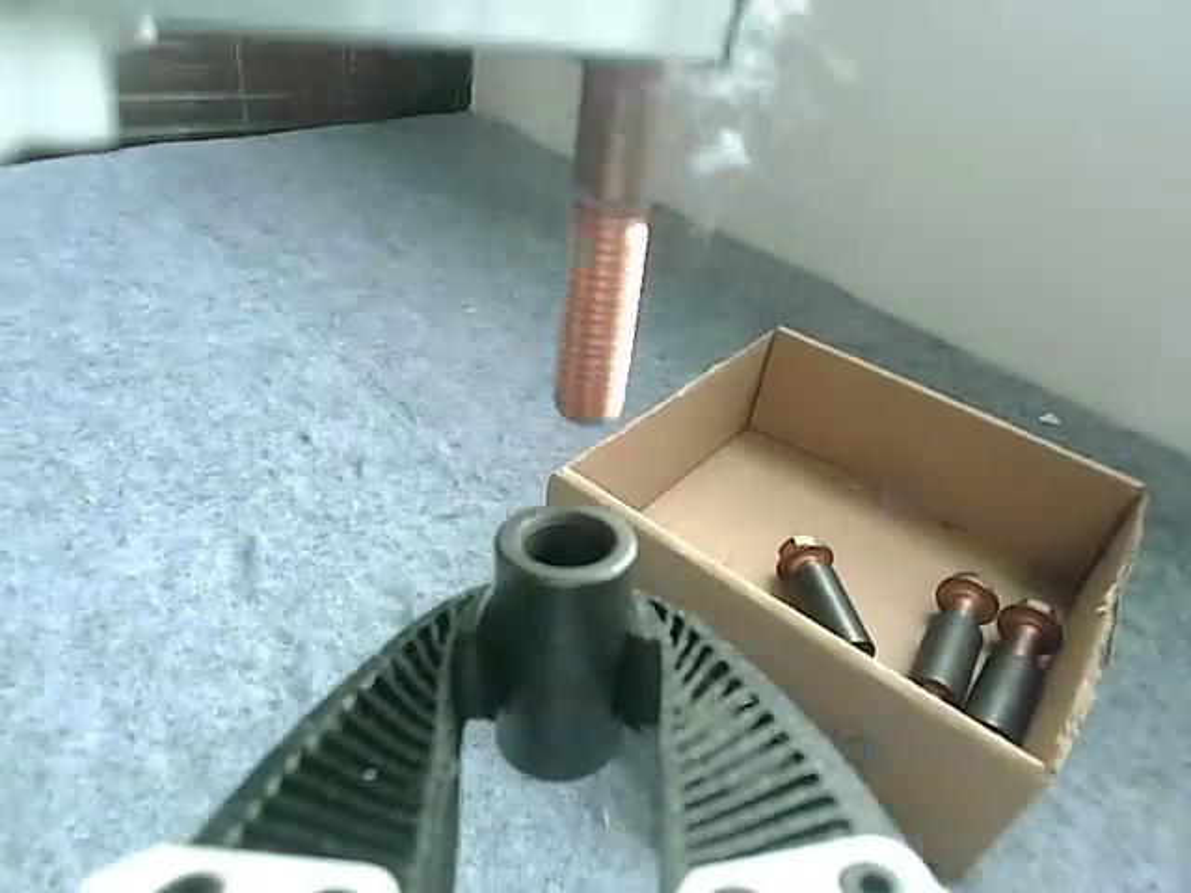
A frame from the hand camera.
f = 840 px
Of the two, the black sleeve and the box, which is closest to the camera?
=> The black sleeve
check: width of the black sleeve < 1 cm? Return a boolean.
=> False
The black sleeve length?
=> 3.8 cm
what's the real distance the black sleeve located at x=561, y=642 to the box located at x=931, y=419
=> 26.0 cm
